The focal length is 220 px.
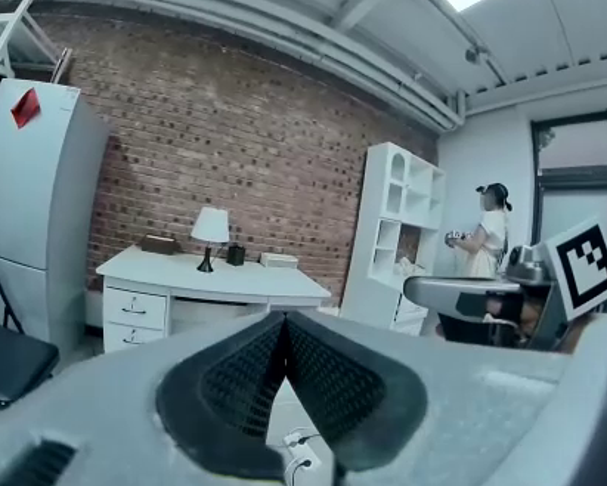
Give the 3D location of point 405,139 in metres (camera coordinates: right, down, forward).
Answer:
(1.214, -1.162, 2.307)

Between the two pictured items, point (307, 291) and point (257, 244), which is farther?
point (257, 244)

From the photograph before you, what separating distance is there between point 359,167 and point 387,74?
94.5 centimetres

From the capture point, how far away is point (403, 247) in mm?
2470

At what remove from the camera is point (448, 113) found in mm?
1976

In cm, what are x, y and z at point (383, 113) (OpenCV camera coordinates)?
(90.1, -138.0, 210.4)

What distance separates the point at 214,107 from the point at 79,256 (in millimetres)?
1401

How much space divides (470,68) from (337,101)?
5.142 ft

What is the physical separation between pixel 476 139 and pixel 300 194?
7.509 feet

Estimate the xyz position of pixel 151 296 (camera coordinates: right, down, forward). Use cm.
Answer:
(-71.5, 28.0, 93.5)

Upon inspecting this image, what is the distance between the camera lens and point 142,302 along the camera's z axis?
92.0 cm

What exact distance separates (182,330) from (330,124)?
2.10 meters

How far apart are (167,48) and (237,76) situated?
606 mm

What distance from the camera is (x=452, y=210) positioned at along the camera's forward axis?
2.44 m

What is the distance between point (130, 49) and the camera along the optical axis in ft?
3.18

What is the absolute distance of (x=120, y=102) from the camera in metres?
1.06

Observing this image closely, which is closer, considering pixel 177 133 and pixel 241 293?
pixel 241 293

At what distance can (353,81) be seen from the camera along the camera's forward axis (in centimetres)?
185.0

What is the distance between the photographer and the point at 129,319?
90.4 centimetres

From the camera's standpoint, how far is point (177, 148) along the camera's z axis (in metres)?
1.32
